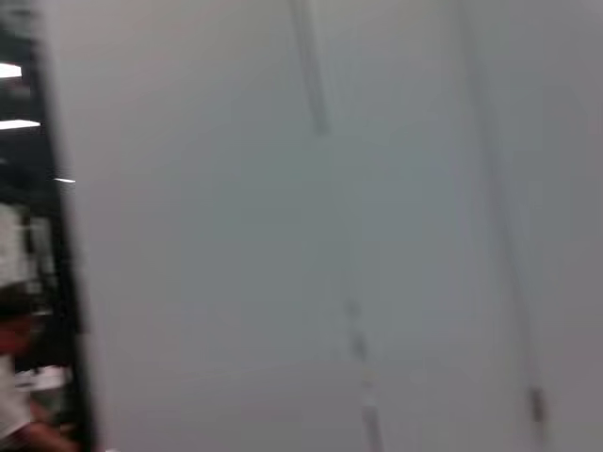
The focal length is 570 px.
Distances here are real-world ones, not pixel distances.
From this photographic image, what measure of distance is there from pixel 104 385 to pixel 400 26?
25.84 inches

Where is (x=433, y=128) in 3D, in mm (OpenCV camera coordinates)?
(180, -143, 816)

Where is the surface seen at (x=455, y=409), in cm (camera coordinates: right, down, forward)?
(21.1, 25.8, 81.9)

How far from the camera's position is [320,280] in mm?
818

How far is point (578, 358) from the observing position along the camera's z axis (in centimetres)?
66.8

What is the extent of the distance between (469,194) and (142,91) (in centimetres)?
48.5

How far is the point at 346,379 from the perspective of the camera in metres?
0.821

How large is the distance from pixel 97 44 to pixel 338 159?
1.221 feet

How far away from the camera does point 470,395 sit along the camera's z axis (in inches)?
32.18

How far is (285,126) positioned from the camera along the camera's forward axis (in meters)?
0.817

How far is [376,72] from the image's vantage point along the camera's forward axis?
81.8cm

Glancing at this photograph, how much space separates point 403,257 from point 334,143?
19.2 cm

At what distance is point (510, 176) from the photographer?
77.6 centimetres

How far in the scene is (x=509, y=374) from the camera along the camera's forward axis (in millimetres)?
811

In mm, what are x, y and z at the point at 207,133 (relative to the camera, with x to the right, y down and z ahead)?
(-142, -136, 815)

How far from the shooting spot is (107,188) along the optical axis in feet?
2.660

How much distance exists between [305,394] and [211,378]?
0.446ft

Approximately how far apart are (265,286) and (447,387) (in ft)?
0.973
